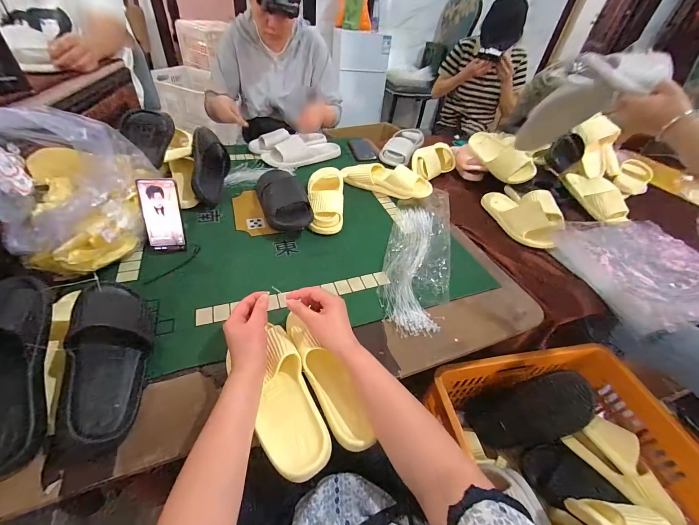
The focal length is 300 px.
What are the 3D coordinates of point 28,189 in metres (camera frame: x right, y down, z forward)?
(-0.567, -0.128, 0.522)

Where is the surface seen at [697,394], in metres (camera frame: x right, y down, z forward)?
(0.751, 0.285, 0.638)

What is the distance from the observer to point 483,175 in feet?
3.531

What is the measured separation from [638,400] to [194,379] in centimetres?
93.0

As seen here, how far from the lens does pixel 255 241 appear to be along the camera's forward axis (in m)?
0.748

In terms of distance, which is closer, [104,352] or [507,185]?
[104,352]

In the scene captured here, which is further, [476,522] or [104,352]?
[104,352]

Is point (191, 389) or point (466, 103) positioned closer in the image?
point (191, 389)

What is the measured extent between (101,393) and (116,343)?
0.239ft

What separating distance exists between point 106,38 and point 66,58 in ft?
1.553

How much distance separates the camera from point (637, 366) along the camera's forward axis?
2.414 feet

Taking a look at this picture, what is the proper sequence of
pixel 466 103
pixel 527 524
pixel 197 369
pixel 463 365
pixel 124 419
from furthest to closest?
1. pixel 466 103
2. pixel 463 365
3. pixel 197 369
4. pixel 124 419
5. pixel 527 524

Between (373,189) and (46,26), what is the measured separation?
4.365ft

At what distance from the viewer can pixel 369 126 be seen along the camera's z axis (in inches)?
73.42

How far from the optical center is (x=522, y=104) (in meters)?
1.687

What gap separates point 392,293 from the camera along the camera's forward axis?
0.629 metres

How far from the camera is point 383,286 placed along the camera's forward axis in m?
0.649

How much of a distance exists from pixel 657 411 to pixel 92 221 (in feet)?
4.037

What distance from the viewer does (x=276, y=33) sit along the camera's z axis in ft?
3.849

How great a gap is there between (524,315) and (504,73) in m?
1.484

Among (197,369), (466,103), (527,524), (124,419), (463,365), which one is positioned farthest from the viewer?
(466,103)

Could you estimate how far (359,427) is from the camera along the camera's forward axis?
1.409ft

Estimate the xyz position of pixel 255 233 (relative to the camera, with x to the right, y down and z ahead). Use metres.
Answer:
(-0.243, -0.075, 0.767)
